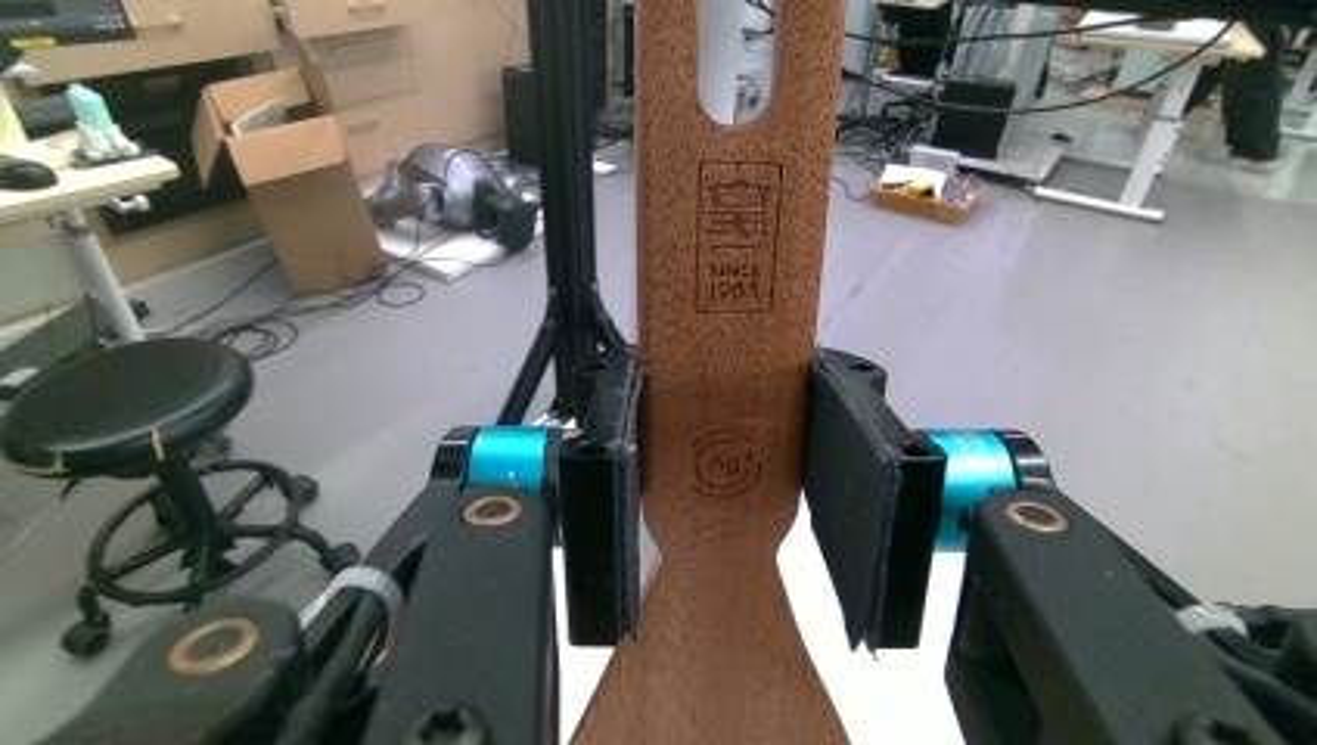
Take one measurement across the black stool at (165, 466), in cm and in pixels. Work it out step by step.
Physical size ≈ 41.6 cm
Endpoints: (125, 346), (207, 590)
Size in the image = √((207 − 125)² + (590 − 346)²) = 257 px
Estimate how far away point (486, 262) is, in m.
2.321
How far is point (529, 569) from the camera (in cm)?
6.1
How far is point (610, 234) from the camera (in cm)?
260.1
